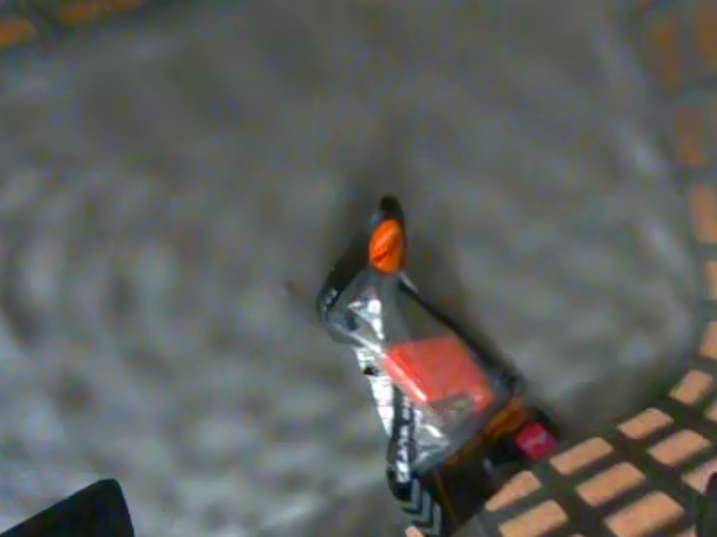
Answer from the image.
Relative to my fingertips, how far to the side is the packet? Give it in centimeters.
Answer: 0.3 centimeters right, more or less.
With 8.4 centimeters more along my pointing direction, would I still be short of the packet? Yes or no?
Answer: yes
